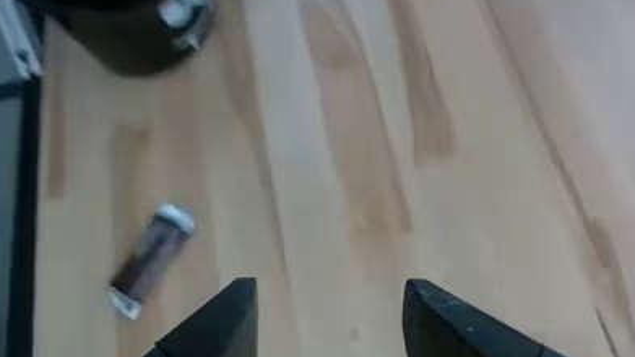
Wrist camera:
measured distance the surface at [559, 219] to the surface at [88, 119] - 0.362 meters
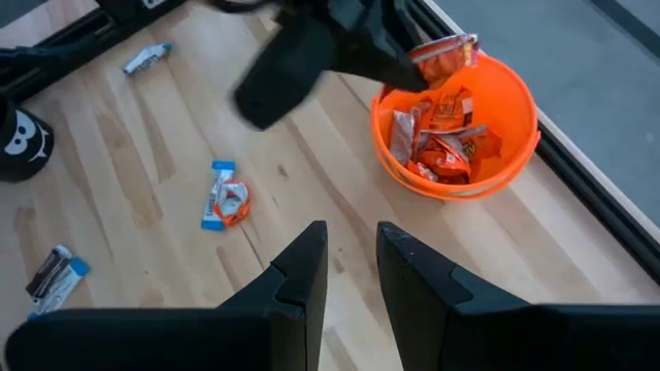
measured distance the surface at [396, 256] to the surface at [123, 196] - 0.508 meters
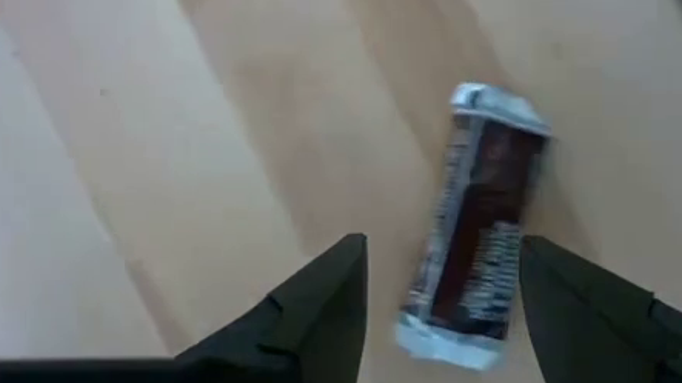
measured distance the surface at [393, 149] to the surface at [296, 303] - 0.081 meters
